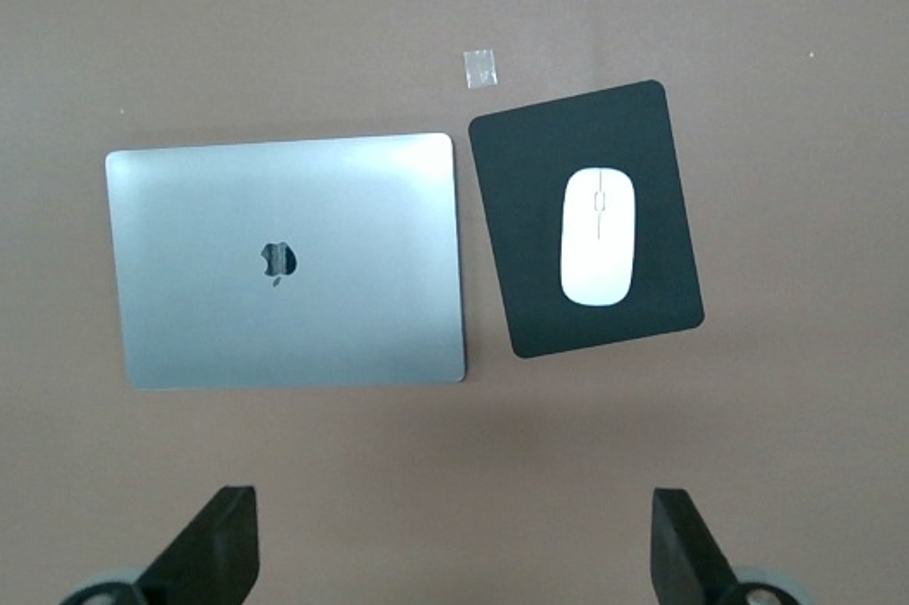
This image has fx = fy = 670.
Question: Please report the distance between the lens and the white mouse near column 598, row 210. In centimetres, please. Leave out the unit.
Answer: 55.3

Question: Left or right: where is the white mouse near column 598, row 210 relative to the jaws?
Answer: right

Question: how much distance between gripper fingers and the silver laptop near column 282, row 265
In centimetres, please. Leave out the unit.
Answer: 44.5

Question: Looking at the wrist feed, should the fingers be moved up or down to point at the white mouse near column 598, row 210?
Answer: up

